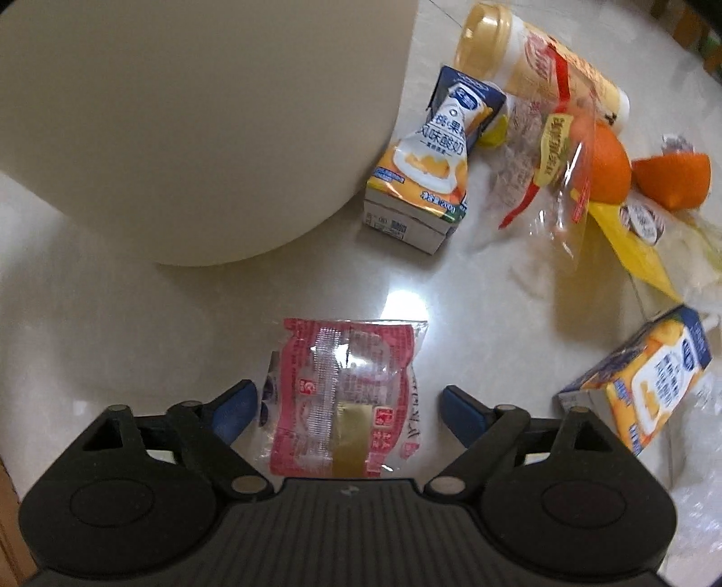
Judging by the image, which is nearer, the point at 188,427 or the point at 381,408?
the point at 188,427

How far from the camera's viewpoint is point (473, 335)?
0.164 meters

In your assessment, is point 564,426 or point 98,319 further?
point 98,319

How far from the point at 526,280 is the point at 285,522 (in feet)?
0.577

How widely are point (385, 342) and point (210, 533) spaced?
4.13 inches

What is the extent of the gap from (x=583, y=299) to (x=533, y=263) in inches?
1.63

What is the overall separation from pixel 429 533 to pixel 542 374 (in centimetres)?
14.8

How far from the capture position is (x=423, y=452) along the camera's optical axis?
15.2 cm

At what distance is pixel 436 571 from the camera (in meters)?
0.037

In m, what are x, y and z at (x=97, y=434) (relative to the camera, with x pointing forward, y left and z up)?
(0.066, 0.068, -0.031)

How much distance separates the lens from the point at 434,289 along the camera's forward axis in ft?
0.557

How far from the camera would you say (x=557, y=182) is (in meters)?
0.145

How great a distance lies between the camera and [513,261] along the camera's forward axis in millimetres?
174

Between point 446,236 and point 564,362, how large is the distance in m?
0.100

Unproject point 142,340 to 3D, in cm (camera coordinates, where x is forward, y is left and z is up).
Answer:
(16.6, 12.0, -1.3)

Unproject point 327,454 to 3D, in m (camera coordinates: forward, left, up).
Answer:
(0.126, 0.009, -0.055)

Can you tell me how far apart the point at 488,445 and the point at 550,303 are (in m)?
0.133

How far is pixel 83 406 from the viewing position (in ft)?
0.521

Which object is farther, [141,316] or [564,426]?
[141,316]

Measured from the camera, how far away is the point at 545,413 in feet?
0.511

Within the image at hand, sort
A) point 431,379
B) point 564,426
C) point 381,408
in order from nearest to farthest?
point 564,426 → point 381,408 → point 431,379

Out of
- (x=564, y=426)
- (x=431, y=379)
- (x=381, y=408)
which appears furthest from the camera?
(x=431, y=379)

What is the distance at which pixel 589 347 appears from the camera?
0.533 feet
